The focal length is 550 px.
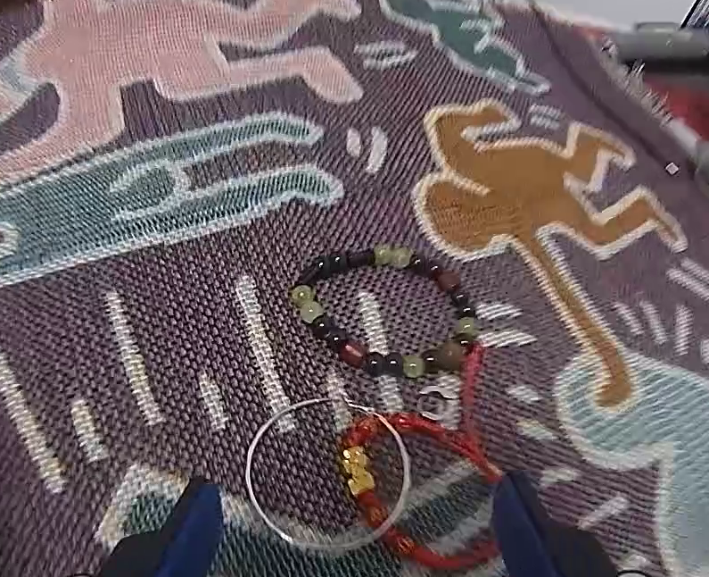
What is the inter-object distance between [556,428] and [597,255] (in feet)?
0.354

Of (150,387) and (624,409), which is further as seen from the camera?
(624,409)

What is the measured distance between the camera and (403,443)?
0.182 meters

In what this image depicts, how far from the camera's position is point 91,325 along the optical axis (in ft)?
0.595

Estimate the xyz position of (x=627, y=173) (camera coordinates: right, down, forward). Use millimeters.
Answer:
(176, -78, 321)

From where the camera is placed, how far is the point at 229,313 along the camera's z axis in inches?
7.79

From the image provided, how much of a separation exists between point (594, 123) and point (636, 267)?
0.133 meters

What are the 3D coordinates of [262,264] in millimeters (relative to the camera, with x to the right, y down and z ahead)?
(-36, -10, 214)

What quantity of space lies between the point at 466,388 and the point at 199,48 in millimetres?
246

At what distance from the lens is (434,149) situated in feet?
0.921

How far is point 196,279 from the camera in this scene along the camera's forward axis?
8.01 inches

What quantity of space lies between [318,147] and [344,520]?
0.173 meters

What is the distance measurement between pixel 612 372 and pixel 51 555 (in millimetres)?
228

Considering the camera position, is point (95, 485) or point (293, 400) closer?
point (95, 485)

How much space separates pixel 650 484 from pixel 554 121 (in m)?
0.239

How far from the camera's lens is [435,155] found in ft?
0.911

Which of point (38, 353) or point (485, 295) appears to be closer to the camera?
point (38, 353)

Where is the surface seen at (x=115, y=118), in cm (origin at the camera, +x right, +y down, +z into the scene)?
(-11.9, -8.7, 24.8)

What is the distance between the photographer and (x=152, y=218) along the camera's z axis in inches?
8.43

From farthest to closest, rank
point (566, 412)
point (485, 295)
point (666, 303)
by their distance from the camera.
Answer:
point (666, 303) → point (485, 295) → point (566, 412)

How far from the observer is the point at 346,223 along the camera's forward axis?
0.235 metres

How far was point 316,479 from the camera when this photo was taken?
0.552ft

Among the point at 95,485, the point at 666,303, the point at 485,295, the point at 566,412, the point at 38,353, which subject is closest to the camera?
the point at 95,485
